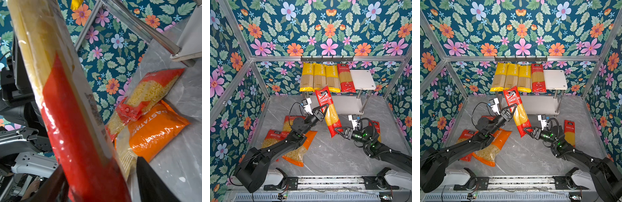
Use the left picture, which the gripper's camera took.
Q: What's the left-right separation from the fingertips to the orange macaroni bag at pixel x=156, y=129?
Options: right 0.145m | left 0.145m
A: right 0.145m
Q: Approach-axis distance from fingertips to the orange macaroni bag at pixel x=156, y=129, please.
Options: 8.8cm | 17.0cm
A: 17.0cm
